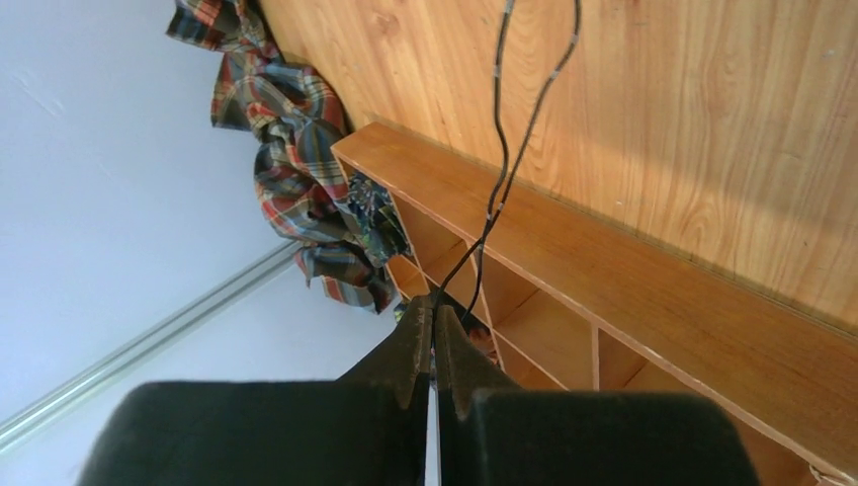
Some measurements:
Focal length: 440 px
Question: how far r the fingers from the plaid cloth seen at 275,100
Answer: 35.4 centimeters

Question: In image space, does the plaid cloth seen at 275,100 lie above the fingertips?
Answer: yes

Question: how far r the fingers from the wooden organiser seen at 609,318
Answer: 7.7 centimeters

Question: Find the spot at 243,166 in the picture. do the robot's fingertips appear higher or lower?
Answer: lower

